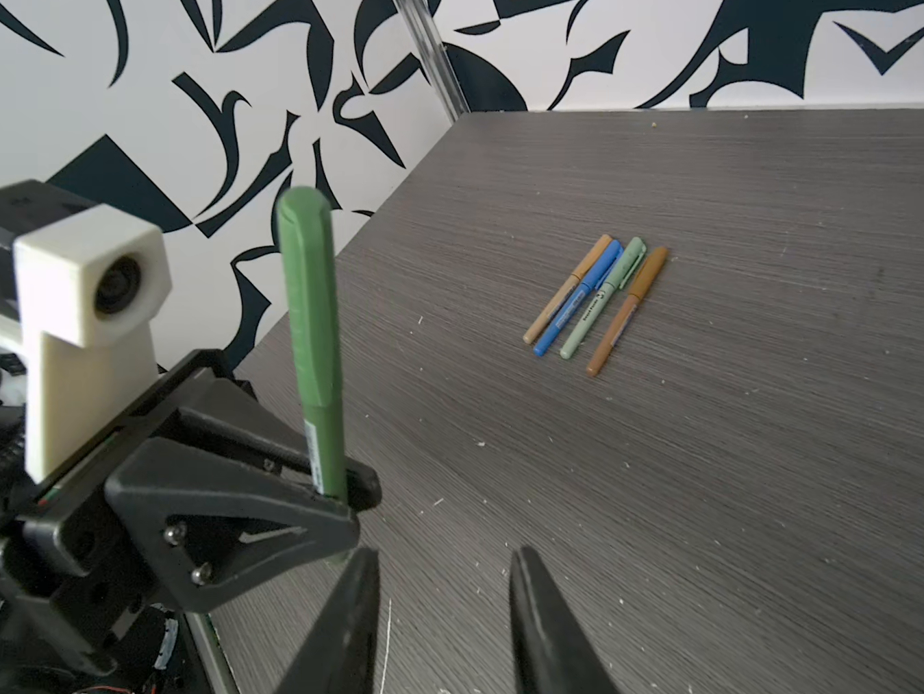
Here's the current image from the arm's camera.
### please estimate depth for the pen at (312, 330)
A: 0.117 m
B: 0.192 m
A: 0.117 m

### For the next grasp on the pen at (312, 330), shift left or shift right?
A: right
B: left
B: left

